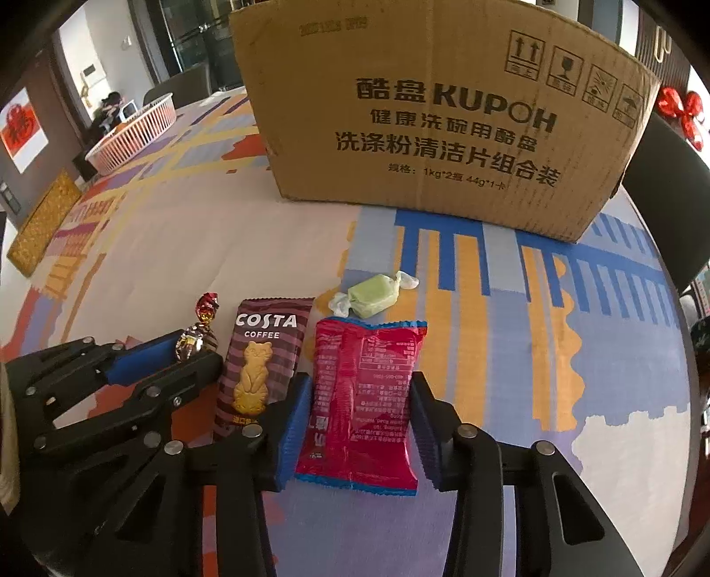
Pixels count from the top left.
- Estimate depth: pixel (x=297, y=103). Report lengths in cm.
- 11.8 cm
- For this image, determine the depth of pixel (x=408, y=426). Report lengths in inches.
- 4.1 in
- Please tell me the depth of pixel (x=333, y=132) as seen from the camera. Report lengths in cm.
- 13.4 cm
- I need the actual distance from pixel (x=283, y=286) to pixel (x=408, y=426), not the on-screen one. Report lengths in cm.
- 10.6 cm
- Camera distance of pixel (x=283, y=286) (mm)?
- 161 mm
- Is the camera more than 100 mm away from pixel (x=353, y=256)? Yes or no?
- Yes
